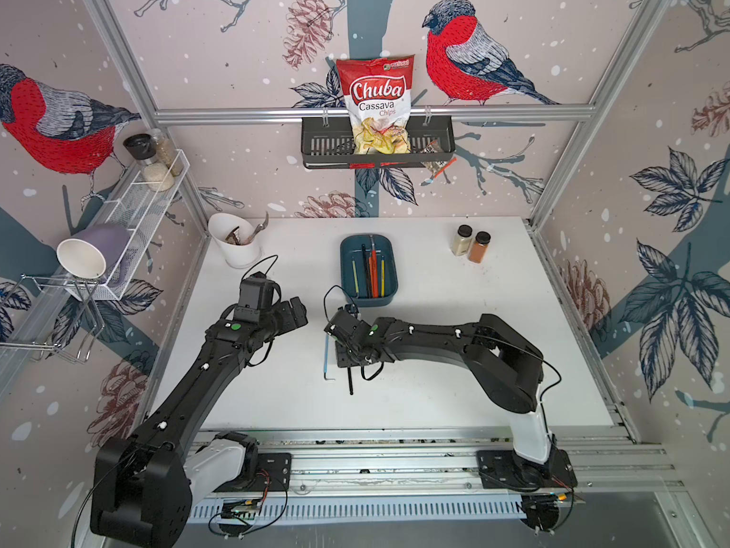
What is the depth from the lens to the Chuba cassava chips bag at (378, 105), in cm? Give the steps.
Edges: (346, 105), (410, 105)
Real size ≈ 15.7 cm
Apparent size = 410 − 346 = 64 px
Focal length ≈ 350 px
Depth = focal length × real size / apparent size = 350 × 15.7 / 64 = 85.9 cm
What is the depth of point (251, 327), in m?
0.600
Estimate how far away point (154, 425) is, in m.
0.433
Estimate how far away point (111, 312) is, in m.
0.820
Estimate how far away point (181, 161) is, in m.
0.932
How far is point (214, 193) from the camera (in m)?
1.188
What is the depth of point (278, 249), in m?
1.168
